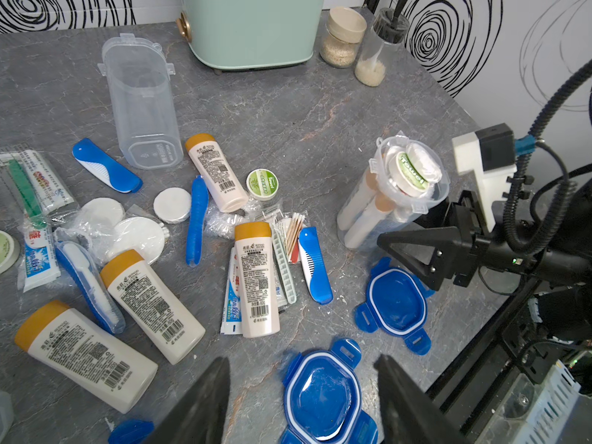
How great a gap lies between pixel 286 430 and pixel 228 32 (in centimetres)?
50.2

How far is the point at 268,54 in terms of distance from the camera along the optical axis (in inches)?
17.44

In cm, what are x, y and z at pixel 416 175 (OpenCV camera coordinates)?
(11.7, -4.2, 23.9)

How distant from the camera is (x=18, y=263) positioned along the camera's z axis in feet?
0.863

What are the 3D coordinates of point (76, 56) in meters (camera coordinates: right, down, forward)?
(-0.343, -0.242, 0.399)

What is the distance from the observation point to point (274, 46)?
439mm

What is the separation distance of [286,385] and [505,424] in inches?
10.75

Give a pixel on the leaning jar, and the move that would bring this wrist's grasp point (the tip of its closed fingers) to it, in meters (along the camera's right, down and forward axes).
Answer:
(352, 215), offset (0.069, -0.059, 0.219)

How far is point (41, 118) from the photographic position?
340 millimetres

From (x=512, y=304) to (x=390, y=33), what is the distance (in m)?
0.473

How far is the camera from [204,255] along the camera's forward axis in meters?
0.307

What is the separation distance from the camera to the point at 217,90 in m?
0.432

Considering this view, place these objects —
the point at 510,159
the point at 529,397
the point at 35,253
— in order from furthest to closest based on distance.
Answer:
the point at 529,397, the point at 35,253, the point at 510,159

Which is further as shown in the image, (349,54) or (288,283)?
(349,54)

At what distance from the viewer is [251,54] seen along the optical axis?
431 mm

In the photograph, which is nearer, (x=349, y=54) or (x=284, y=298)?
(x=284, y=298)

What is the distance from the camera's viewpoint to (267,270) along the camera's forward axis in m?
0.279

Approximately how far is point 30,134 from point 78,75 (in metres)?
0.117
